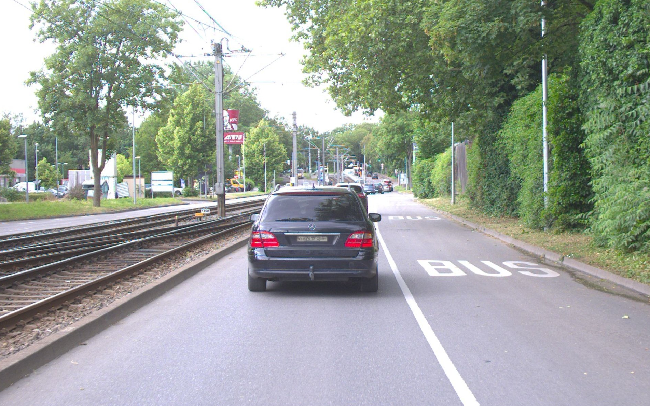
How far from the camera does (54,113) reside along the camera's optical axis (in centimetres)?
7292

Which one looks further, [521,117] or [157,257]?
[521,117]

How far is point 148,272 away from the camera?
18948mm

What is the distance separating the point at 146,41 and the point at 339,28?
117ft

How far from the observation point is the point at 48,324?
482 inches

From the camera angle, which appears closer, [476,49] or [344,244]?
[344,244]

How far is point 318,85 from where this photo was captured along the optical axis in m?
45.3

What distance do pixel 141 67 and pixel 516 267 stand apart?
58564mm

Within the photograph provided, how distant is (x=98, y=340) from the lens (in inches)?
433

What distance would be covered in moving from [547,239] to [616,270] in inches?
354

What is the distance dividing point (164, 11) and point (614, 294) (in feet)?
211

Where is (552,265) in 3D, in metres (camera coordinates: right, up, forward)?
(4.30, -1.17, 22.11)

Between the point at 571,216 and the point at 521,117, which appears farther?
the point at 521,117

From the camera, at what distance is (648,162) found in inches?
758

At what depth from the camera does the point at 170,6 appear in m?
77.0

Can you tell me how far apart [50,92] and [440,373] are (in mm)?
71212

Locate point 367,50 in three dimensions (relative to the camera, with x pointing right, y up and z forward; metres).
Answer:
(1.34, 4.81, 37.17)

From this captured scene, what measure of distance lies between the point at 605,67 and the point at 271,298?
8.66 m

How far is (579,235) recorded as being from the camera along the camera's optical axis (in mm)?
28118

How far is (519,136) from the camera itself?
33.9m

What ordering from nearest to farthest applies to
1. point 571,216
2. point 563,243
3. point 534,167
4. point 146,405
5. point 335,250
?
point 146,405 < point 335,250 < point 563,243 < point 571,216 < point 534,167

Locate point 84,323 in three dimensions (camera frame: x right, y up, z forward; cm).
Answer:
(-234, -117, 1143)

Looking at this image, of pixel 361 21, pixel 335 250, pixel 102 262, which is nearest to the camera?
pixel 335 250
